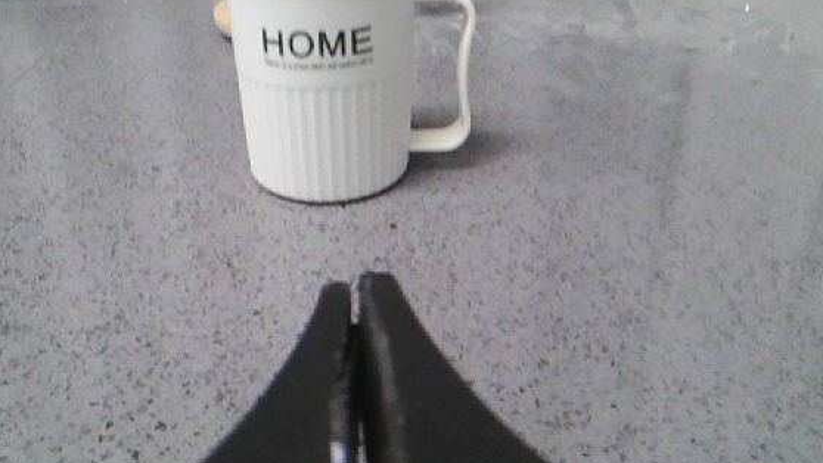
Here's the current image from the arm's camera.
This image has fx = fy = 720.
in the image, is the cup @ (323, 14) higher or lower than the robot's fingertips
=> Higher
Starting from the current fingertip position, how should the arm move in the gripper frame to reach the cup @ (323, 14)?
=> Left 1.1 cm, up 1.8 cm and forward 17.5 cm
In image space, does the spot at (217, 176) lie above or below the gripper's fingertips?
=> Above
